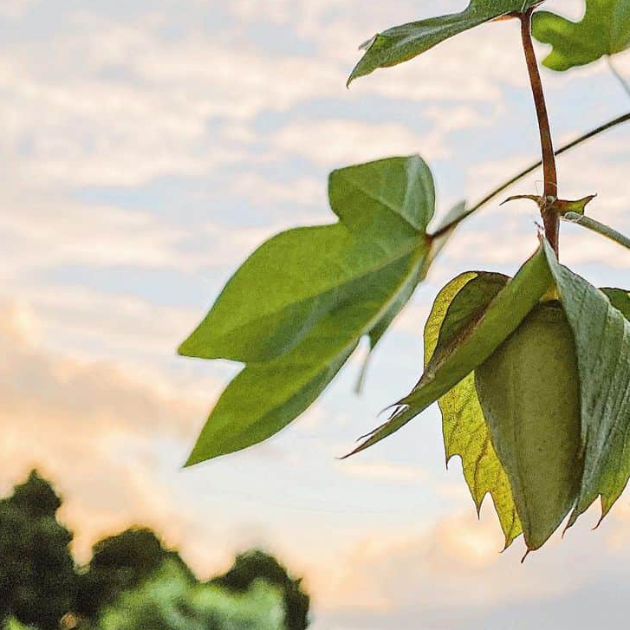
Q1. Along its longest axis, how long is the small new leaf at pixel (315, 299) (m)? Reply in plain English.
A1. From one end to the other, the small new leaf at pixel (315, 299) is roughly 0.075 meters.

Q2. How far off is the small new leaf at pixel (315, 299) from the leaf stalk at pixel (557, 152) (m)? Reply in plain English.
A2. Measured point to point, the leaf stalk at pixel (557, 152) and the small new leaf at pixel (315, 299) are 0.077 meters apart.

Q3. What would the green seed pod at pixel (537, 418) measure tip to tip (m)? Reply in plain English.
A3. In the real world, the longest dimension of the green seed pod at pixel (537, 418) is about 0.045 meters.

